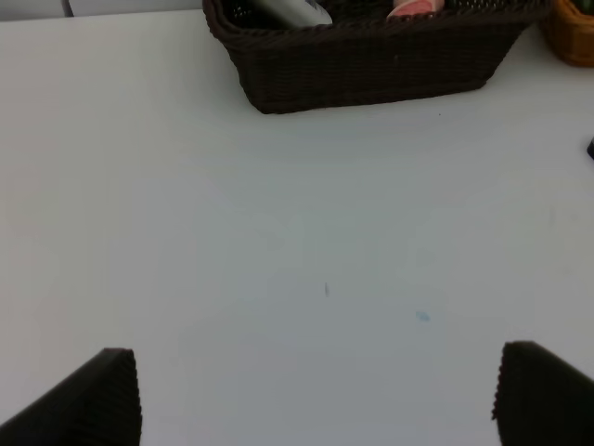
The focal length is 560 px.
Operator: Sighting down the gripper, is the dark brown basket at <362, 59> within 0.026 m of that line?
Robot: nope
